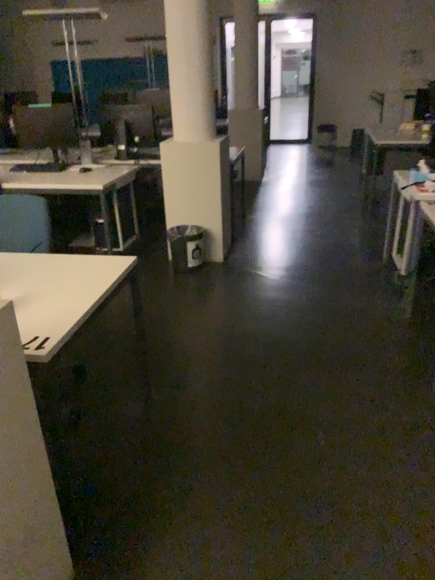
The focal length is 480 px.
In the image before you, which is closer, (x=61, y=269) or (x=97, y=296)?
(x=97, y=296)

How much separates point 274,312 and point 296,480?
4.62ft

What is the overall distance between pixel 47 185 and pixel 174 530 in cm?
269

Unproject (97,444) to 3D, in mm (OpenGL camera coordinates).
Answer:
(-508, -684, -2066)

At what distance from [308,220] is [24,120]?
9.24 feet

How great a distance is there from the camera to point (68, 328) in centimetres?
154

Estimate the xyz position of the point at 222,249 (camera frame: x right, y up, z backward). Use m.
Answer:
(0.05, 0.28, -3.99)

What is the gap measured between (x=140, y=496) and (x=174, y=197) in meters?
2.57

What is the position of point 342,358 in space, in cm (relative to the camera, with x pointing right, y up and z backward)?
(68, -40, -262)

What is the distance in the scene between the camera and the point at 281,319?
10.0ft

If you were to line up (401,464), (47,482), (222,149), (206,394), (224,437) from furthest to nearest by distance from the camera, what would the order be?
(222,149) → (206,394) → (224,437) → (401,464) → (47,482)

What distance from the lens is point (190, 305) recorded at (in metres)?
3.27

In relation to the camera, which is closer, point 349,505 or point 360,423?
point 349,505

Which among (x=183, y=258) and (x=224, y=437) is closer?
(x=224, y=437)

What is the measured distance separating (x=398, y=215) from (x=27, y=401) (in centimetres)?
269

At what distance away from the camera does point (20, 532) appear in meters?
1.24

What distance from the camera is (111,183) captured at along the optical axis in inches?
147

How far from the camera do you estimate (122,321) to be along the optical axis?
3049 millimetres

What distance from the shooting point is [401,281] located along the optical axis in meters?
3.11

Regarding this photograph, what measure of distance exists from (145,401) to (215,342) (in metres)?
0.64

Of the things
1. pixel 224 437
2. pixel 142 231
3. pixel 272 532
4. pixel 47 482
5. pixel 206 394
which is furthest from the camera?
pixel 142 231

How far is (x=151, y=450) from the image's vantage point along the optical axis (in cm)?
202

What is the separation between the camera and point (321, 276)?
3.64 m
